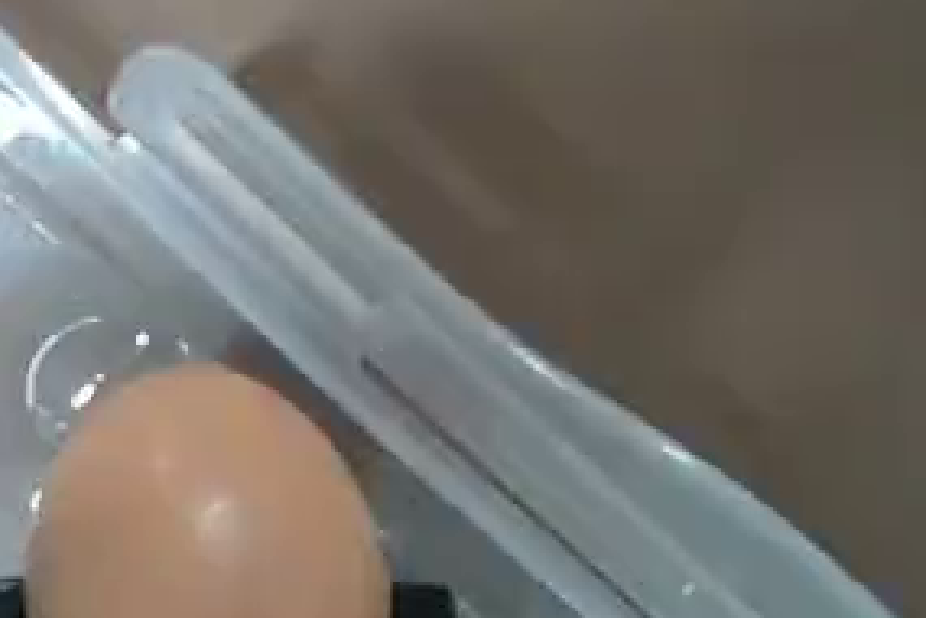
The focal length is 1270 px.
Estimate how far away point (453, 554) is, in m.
0.169
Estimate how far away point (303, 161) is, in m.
0.145
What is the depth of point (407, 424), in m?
0.158
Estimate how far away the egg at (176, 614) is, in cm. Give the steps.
Actual size ≈ 3.9 cm
Opposite edges: (30, 614), (388, 614)
Size in pixels = 388 − 30 = 358 px
Depth = focal length × actual size / size in pixels = 1270 × 3.9 / 358 = 13.8 cm
